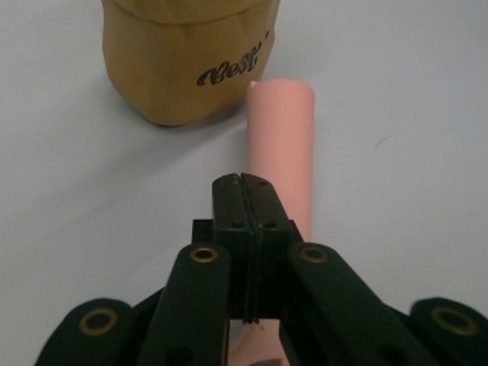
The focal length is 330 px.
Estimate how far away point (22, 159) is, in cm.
15.8
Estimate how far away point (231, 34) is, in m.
0.127
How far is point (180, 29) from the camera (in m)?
0.118
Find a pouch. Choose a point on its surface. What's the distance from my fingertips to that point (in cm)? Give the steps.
Where the fingertips would meet: pixel (233, 205), depth ≈ 11.4 cm
Pouch: pixel (186, 52), depth ≈ 12.7 cm
Forward = object depth - fingertip depth = 12.7 - 11.4 = 1.3 cm
Right of the fingertips ≈ -1.7 cm
Down from the fingertips ≈ -5.8 cm
Total distance = sqrt(forward^2 + right^2 + down^2) = sqrt(1.3^2 + (-1.7)^2 + (-5.8)^2) = 6.2 cm
